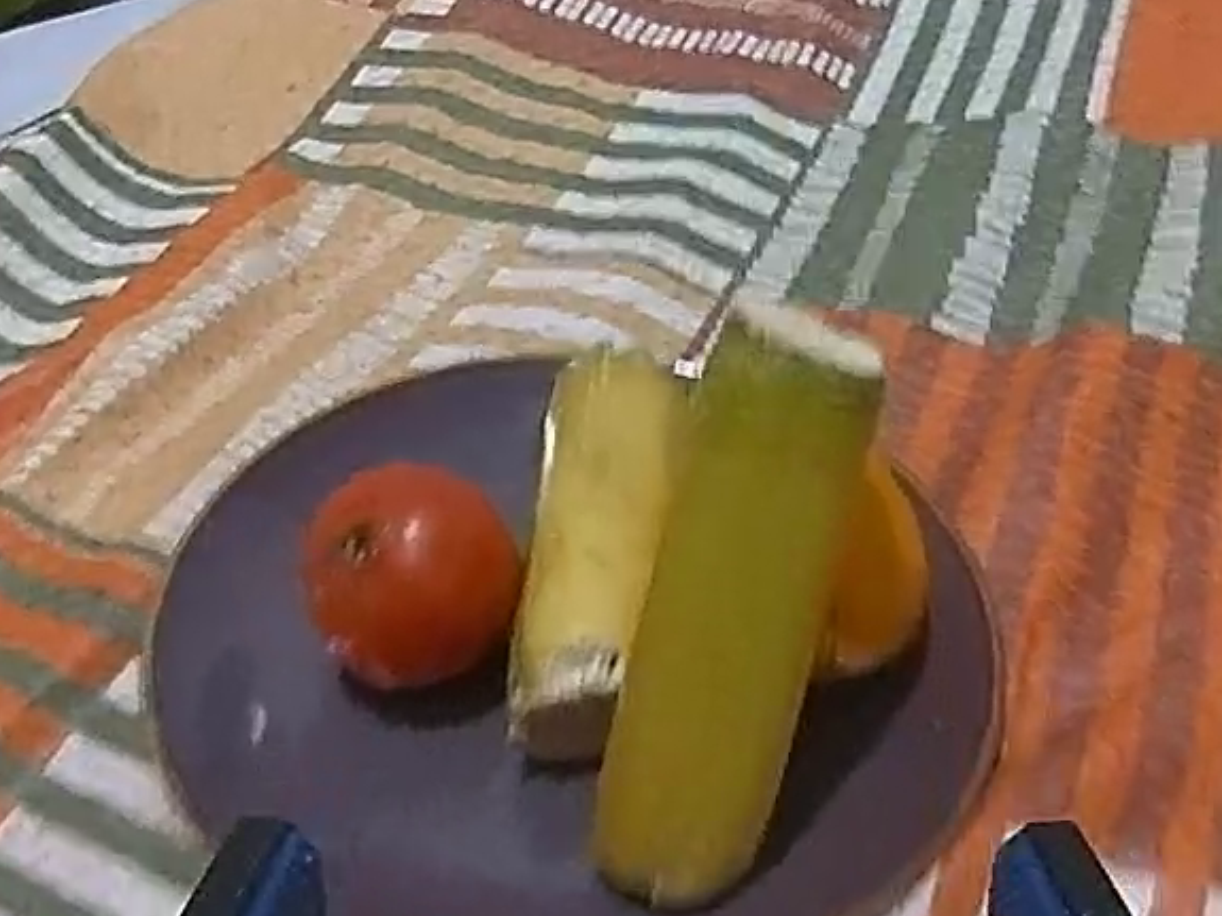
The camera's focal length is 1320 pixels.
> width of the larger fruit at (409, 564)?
4.7 cm.
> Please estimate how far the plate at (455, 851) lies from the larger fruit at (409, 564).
6.1 cm.
